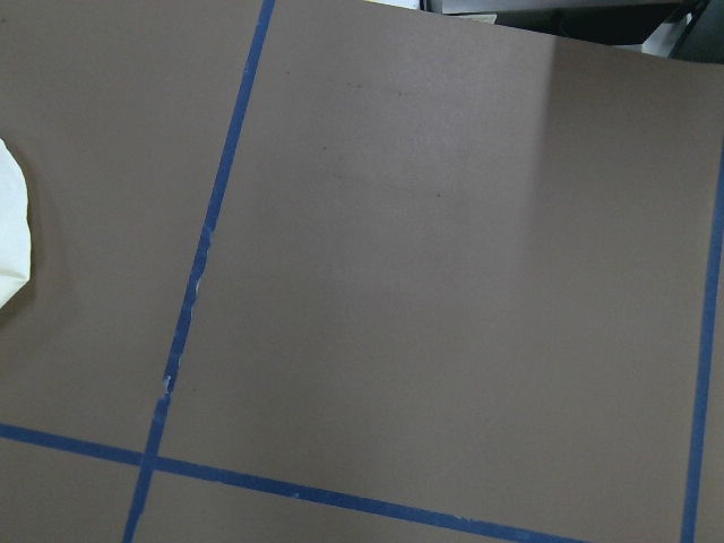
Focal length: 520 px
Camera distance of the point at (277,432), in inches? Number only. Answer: 15.3
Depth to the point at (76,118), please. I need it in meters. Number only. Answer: 0.427
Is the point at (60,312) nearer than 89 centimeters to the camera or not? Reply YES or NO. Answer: YES
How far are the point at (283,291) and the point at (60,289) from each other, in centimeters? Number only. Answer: 17.2
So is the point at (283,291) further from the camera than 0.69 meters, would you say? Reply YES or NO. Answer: NO
